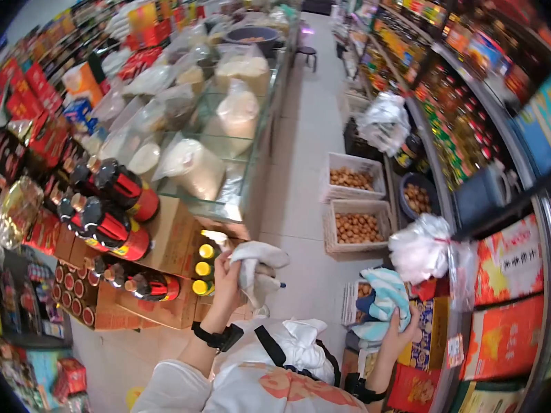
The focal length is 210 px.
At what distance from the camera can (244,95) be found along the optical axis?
764mm

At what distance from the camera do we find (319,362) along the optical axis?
36.3cm

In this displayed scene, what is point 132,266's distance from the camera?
660 mm

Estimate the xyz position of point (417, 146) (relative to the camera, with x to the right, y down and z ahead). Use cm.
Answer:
(82.7, -34.9, 100.2)

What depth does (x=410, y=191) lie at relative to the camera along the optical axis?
1.070 meters

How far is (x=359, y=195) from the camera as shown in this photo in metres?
1.484

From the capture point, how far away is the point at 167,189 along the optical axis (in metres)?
0.846

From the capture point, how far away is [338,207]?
155.1 centimetres

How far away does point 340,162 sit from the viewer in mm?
1610

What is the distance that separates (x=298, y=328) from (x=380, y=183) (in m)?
1.421

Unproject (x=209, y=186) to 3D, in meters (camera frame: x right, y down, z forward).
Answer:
(-0.249, -0.075, 0.770)

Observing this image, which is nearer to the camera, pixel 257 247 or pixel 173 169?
pixel 257 247

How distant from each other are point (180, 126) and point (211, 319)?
776mm

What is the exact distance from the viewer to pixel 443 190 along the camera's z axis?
0.658m

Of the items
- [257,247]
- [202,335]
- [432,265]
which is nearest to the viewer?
[202,335]

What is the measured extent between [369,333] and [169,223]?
2.029 ft

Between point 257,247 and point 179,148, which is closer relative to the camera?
point 257,247

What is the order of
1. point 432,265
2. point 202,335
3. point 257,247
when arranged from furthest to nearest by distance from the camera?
point 432,265, point 257,247, point 202,335

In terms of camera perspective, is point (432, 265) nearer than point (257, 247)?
No

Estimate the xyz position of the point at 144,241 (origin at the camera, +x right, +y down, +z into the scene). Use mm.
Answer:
(-382, 103, 531)

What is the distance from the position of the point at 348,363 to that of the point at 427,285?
768 mm

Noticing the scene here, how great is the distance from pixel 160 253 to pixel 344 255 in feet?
3.896

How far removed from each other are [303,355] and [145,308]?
73.5 centimetres
